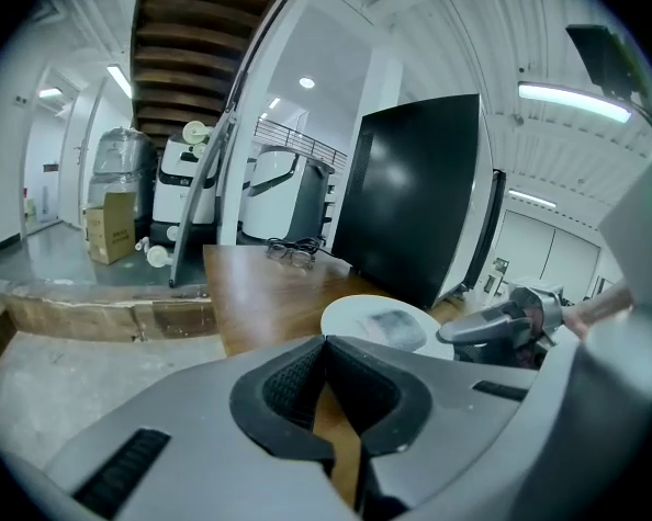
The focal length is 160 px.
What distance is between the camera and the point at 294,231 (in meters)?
1.648

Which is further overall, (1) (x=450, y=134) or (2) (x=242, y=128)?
(2) (x=242, y=128)

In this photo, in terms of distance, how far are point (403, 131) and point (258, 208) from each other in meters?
1.350

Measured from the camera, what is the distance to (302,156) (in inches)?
55.97

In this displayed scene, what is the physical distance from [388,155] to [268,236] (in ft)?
4.264

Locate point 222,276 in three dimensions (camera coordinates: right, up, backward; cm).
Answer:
(-22.4, -3.6, -32.7)

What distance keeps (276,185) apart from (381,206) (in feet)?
4.043

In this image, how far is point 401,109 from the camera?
0.361 m

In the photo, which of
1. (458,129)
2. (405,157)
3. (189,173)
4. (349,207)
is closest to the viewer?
(458,129)

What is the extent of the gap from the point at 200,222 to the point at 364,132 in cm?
178.8

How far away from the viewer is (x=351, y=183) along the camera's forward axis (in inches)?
21.22

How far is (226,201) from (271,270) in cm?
90.9

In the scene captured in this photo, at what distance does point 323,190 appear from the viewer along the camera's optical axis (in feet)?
5.631

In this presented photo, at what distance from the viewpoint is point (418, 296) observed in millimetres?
380

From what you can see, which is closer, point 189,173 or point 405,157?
point 405,157

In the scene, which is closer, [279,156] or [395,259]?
[395,259]

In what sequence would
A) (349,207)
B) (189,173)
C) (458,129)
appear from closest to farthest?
(458,129)
(349,207)
(189,173)

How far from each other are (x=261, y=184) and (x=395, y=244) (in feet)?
4.563

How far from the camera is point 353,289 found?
17.05 inches

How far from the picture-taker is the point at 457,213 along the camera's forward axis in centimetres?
30.3

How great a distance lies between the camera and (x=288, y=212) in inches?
60.36

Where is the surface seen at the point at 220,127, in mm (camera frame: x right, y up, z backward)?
(-583, 727, -673)

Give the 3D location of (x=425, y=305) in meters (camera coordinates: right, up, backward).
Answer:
(0.243, -0.111, -0.367)
